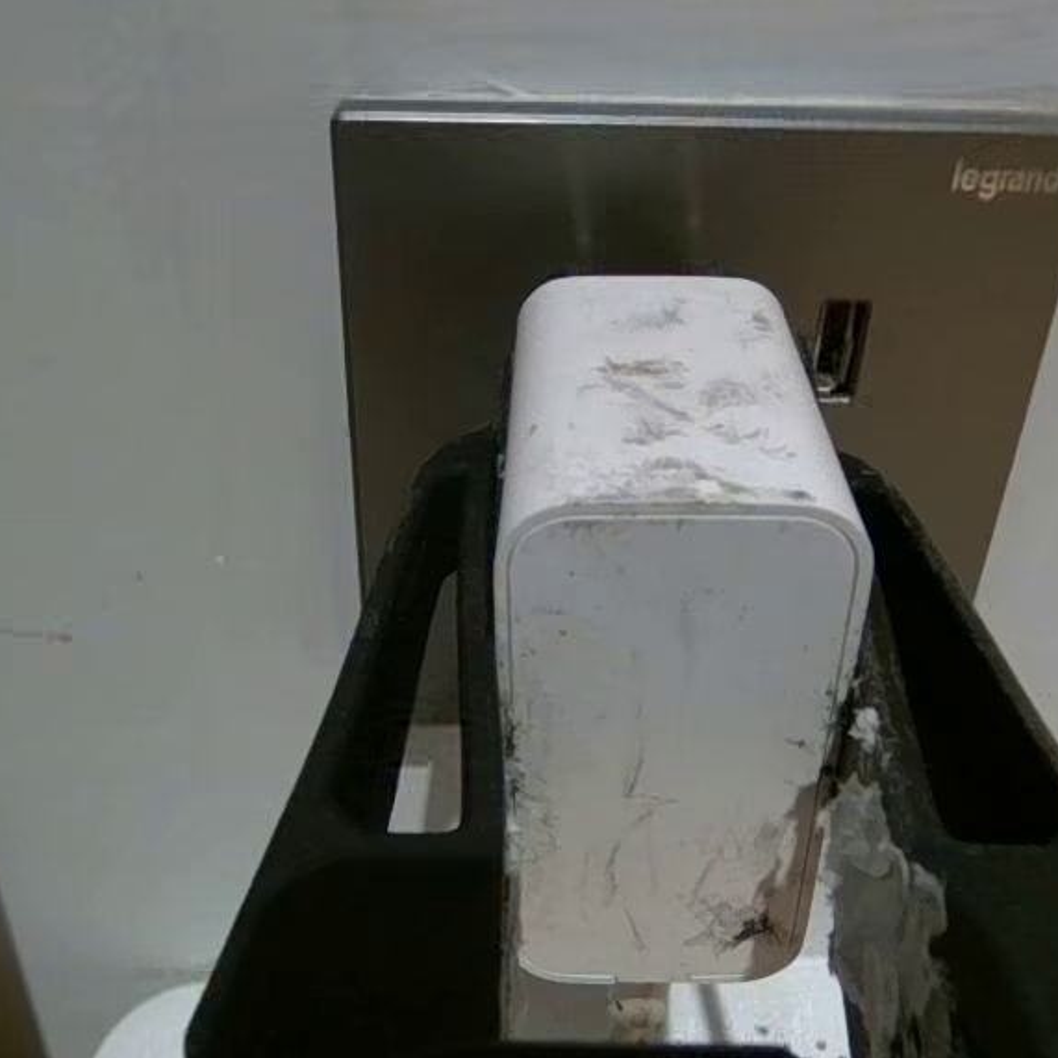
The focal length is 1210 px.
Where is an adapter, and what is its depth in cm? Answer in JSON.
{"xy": [675, 643], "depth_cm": 9.9}
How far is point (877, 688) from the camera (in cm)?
9.7
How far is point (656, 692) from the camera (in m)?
0.101
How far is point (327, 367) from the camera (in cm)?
15.5
